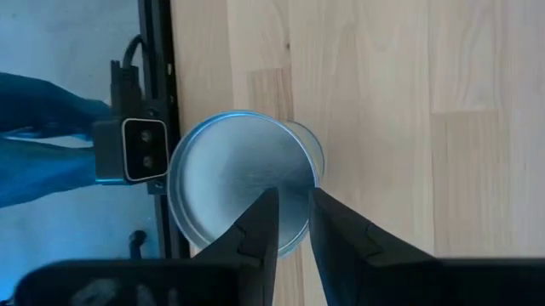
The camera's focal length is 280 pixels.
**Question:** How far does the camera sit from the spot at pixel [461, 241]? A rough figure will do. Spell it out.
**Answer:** one hundred eighty-nine millimetres

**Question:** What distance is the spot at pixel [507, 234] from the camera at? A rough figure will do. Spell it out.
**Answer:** one hundred eighty-two millimetres

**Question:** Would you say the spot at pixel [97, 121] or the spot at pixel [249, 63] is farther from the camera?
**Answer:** the spot at pixel [249, 63]

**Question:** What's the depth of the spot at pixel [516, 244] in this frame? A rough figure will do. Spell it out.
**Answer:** one hundred eighty-one millimetres

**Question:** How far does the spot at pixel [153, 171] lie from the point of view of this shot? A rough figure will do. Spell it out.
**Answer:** two hundred four millimetres

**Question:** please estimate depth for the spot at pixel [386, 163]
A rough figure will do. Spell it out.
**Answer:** one hundred ninety-six millimetres

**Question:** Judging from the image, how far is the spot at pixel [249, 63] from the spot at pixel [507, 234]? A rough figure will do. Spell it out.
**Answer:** two hundred seventeen millimetres

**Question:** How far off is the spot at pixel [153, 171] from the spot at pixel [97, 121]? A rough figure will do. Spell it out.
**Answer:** fifty millimetres

